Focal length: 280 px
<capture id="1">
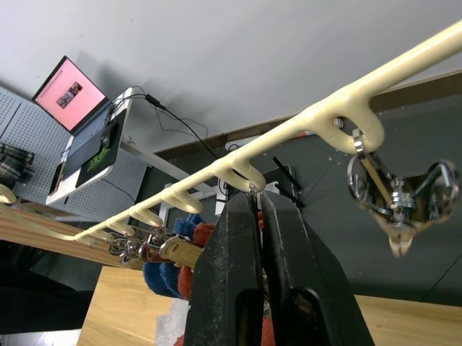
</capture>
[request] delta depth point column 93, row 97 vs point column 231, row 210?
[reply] The distance from the camera to point column 93, row 97 minus the distance to point column 231, row 210 comes out to 109 cm.
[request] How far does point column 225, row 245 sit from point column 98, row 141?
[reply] The segment joining point column 98, row 141 and point column 225, row 245 has a length of 114 cm.
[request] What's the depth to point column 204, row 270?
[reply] The depth at point column 204, row 270 is 6 cm.
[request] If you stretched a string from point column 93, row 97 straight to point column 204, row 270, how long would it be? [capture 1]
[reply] From point column 93, row 97 to point column 204, row 270 it is 129 cm.
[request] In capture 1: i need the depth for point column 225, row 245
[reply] The picture puts point column 225, row 245 at a depth of 7 cm.
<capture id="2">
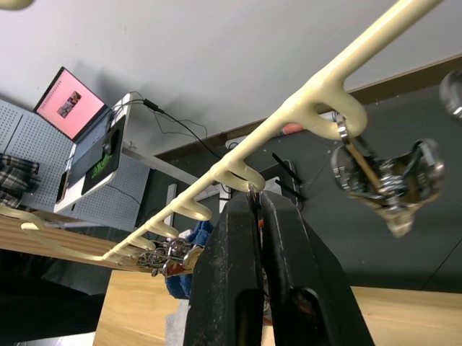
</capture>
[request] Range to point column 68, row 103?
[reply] The range from the camera to point column 68, row 103 is 121 cm.
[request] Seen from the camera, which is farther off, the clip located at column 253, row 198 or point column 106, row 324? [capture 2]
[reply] In terms of distance to the camera, between the clip located at column 253, row 198 and point column 106, row 324 the larger belongs to point column 106, row 324.
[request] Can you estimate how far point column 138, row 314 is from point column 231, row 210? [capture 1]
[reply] In the real scene, point column 231, row 210 and point column 138, row 314 are separated by 49 cm, point to point.
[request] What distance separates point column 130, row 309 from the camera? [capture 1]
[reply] The range from the camera to point column 130, row 309 is 50 cm.
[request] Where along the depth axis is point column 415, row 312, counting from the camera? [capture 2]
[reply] The picture puts point column 415, row 312 at a depth of 26 cm.
